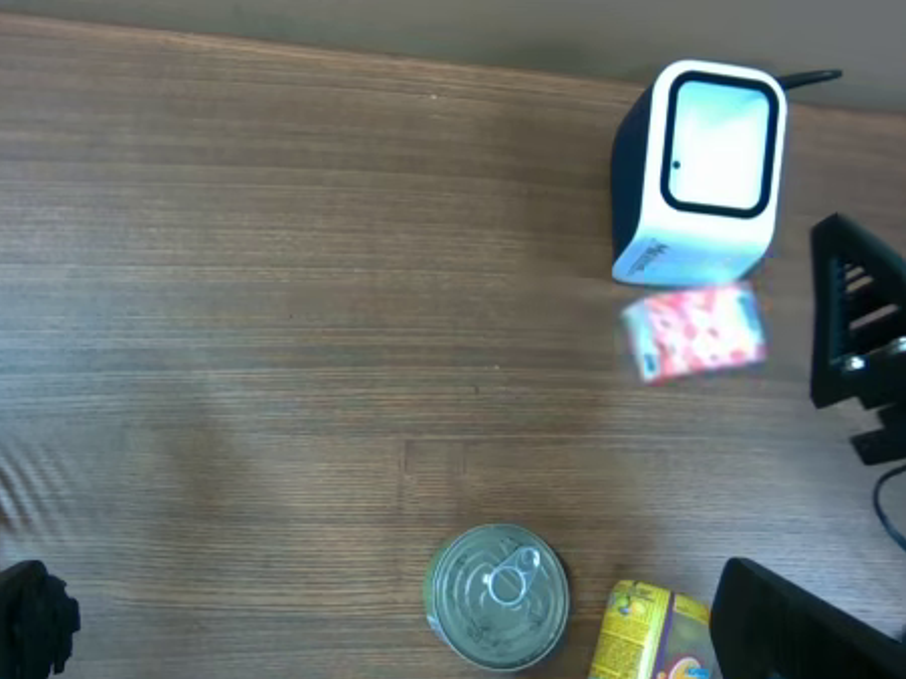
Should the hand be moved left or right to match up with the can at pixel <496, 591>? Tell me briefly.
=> Right!
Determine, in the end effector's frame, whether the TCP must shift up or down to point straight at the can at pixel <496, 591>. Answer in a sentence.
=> The gripper should go down.
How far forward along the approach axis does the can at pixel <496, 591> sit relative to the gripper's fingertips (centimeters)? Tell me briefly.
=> 19.0 centimetres from the fingertips.
